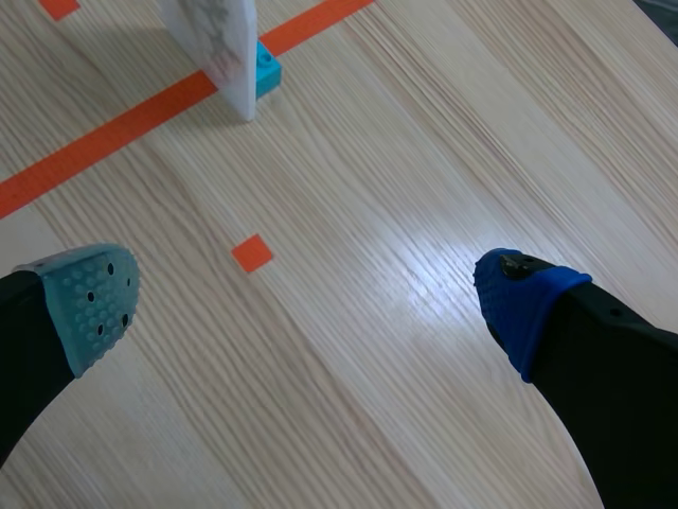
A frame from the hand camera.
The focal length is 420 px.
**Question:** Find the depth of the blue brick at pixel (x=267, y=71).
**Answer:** 271 mm.

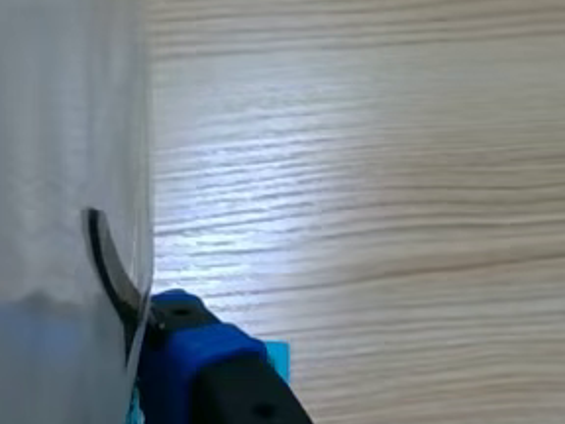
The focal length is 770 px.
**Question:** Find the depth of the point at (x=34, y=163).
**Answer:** 191 mm.

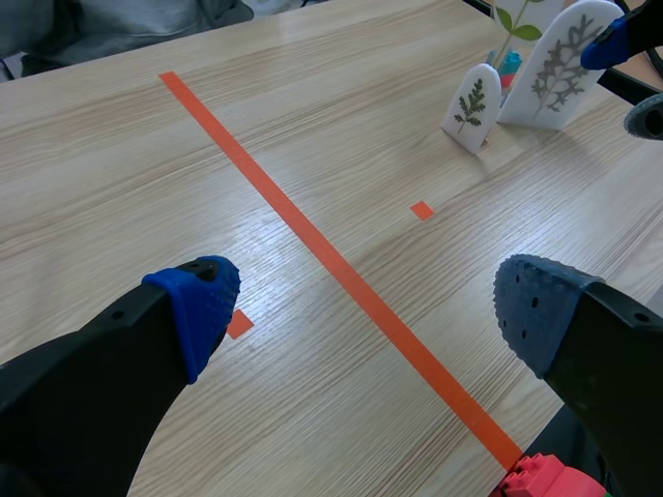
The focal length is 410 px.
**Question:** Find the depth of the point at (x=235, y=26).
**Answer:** 568 mm.

